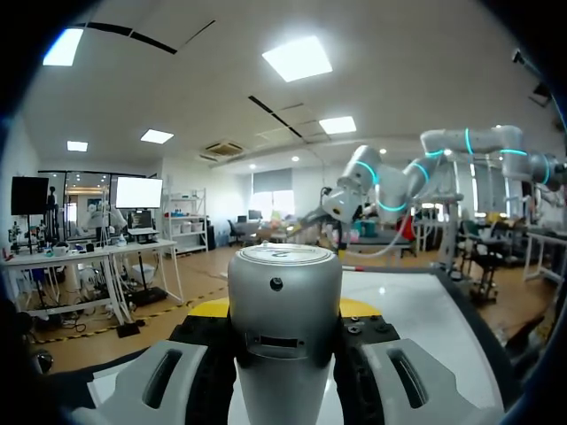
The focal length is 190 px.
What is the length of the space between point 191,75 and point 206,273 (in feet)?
10.04

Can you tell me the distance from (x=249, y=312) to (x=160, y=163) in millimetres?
5420

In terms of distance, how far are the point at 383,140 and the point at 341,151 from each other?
1149mm

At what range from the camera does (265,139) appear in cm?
381.2

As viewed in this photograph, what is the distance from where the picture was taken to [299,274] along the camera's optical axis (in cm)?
6.8

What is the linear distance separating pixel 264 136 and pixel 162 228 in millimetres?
3388

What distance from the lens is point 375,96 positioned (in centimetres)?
201.3

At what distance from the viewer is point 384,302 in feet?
1.47

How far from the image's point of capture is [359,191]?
491 mm

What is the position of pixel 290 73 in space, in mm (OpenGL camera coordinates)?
(24, 1631, -1645)

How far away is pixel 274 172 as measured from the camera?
5673 millimetres

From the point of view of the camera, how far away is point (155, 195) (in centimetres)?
183.9

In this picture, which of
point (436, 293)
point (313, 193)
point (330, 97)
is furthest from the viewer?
point (313, 193)

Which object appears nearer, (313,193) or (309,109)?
(309,109)

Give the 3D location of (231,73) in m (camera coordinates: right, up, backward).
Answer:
(-0.650, 1.689, -1.608)

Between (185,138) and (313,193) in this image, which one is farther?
(313,193)

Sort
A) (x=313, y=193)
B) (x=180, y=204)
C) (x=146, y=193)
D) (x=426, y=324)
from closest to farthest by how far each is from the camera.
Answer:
(x=426, y=324) < (x=146, y=193) < (x=180, y=204) < (x=313, y=193)

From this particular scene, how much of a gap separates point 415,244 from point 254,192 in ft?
16.19

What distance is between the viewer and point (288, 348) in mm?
65

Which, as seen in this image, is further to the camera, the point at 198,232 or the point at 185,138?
the point at 198,232

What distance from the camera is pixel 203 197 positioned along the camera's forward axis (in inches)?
193.04

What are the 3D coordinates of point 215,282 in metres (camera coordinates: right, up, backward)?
(-1.108, -0.967, -2.621)

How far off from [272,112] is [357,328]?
3146 millimetres
